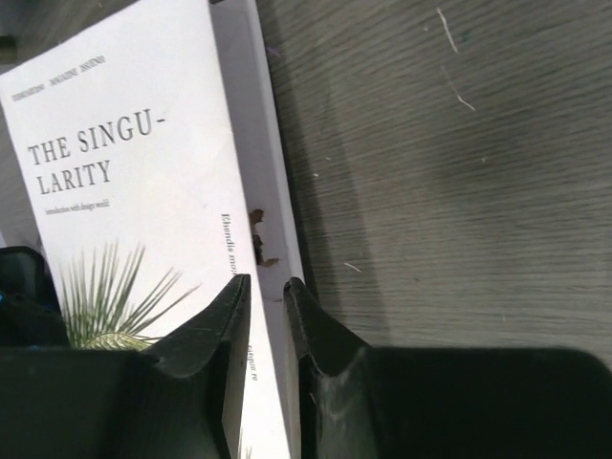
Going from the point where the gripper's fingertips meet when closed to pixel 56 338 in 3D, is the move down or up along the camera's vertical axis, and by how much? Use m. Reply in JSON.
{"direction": "down", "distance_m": 0.074}

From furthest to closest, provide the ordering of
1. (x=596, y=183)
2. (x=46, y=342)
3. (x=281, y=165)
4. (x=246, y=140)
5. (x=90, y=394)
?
(x=46, y=342) → (x=281, y=165) → (x=246, y=140) → (x=596, y=183) → (x=90, y=394)

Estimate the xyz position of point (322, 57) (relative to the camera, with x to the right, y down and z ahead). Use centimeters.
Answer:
(0.7, -7.7, 18.6)

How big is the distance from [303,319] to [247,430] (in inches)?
5.45

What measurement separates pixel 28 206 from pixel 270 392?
0.461 m

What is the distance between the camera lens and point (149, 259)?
0.700ft

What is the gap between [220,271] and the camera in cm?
19.3

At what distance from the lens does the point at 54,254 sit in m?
0.259

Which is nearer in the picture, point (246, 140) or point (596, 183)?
point (596, 183)

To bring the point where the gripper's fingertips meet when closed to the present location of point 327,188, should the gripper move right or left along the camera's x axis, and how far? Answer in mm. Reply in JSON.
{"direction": "right", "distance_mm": 25}

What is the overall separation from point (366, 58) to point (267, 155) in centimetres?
6.1

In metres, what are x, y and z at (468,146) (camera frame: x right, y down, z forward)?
(0.061, -0.032, 0.163)

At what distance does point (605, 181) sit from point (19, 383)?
16.6 cm

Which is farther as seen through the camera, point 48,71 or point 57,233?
point 57,233

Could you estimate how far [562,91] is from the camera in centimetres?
14.0

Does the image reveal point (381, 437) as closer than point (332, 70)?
Yes

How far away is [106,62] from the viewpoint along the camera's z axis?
196mm

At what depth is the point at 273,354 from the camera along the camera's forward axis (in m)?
0.194

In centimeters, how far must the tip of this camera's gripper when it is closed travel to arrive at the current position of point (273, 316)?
5.3

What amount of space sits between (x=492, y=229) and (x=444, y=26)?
7.9 centimetres

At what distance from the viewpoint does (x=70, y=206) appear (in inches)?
9.36

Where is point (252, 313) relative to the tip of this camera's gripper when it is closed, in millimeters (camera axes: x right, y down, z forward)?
(-10, 19, 42)

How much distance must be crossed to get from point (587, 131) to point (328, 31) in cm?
10.5

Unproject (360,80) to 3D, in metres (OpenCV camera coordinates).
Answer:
(0.023, -0.063, 0.179)

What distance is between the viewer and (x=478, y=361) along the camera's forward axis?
0.034m

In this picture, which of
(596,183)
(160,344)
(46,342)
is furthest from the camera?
(46,342)

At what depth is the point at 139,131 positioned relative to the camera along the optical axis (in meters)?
0.196
